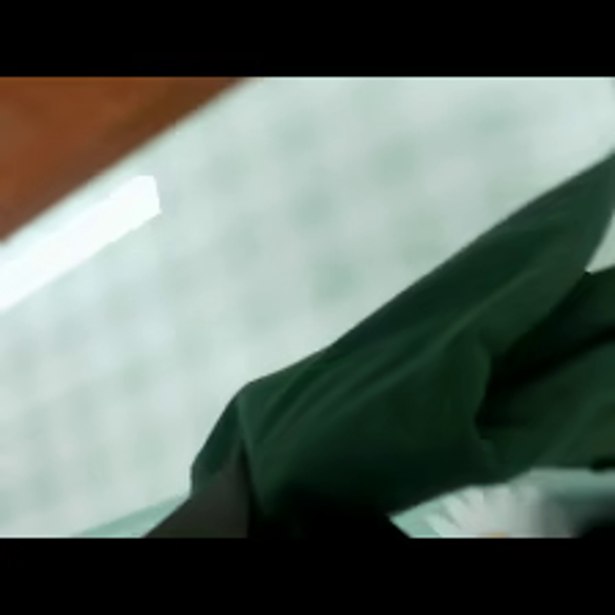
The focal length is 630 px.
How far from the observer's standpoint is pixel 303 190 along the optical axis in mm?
602

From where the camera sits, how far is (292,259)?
1.973 feet

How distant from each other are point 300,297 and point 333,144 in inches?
5.80

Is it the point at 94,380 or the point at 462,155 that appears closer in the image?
the point at 462,155

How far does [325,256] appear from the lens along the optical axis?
1.916 feet

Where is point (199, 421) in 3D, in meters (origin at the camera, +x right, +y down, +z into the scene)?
(-0.069, 0.081, 0.638)

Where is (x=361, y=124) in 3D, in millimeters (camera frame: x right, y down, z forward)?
(86, -199, 577)

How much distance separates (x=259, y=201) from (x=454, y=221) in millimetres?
196

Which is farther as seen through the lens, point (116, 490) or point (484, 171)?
point (116, 490)

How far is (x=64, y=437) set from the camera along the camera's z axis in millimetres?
726

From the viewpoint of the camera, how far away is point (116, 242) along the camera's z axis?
0.71 m

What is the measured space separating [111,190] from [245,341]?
258 millimetres

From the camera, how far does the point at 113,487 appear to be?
0.68 meters

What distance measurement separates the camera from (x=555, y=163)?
492mm

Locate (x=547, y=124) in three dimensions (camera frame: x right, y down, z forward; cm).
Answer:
(22.1, -17.1, 49.8)

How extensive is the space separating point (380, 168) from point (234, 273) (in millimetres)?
173

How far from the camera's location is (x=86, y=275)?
0.73 metres

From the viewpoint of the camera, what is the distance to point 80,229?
74.3 cm

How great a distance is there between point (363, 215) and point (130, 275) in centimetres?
27.6

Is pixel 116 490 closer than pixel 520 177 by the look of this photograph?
No

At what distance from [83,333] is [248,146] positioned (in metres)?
0.28
